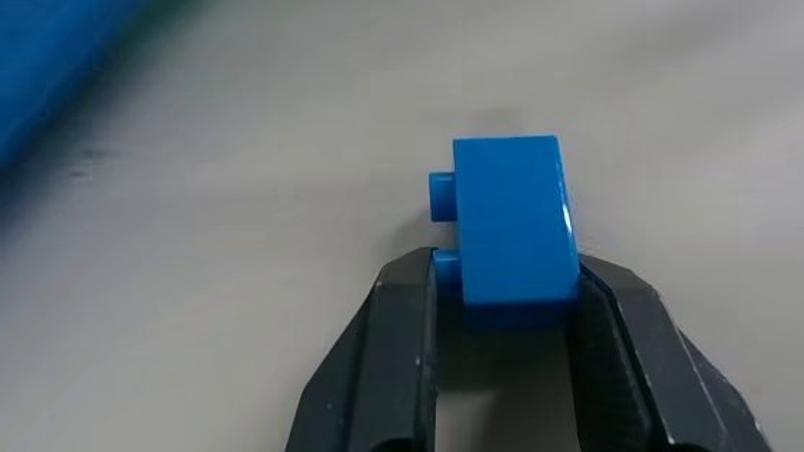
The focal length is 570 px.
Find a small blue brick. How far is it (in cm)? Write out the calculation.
Position in the image: (514, 262)
Endpoints: (498, 139), (511, 326)
Size in the image = √((511 − 498)² + (326 − 139)²) = 187 px
Actual size ≈ 3.0 cm
Depth = focal length × actual size / size in the image = 570 × 3.0 / 187 = 9.1 cm
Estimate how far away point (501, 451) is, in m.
0.095
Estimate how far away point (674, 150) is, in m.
0.122
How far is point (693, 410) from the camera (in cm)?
6.0
